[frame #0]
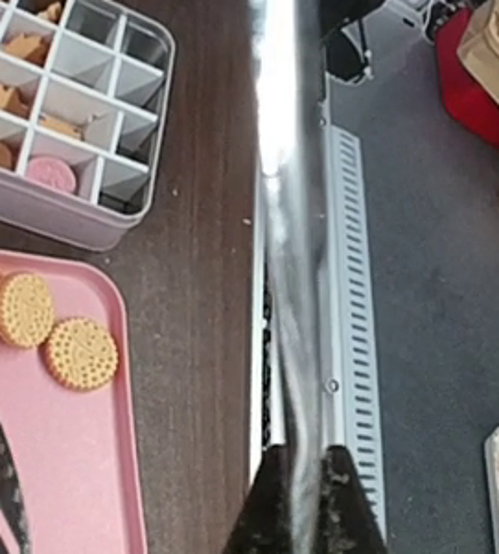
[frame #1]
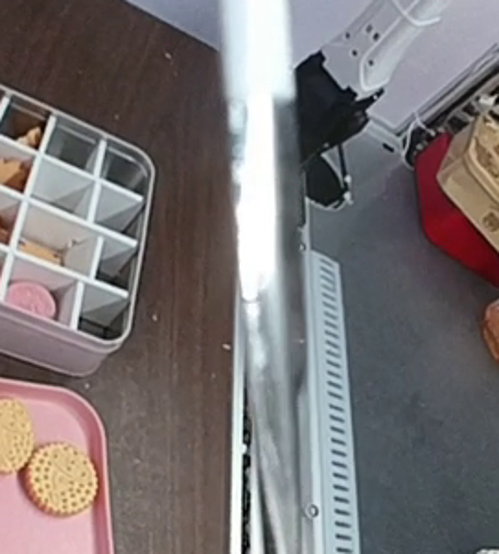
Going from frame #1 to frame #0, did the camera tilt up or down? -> Down.
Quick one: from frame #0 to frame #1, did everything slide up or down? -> Down.
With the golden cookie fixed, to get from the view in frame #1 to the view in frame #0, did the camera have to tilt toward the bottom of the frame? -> Yes.
